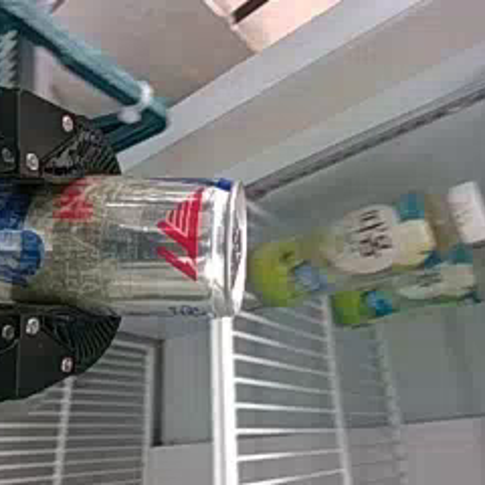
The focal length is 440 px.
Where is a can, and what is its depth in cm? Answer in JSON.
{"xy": [108, 245], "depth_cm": 14.6}
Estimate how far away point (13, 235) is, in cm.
14.6
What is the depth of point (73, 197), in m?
0.151
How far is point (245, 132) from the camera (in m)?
0.321
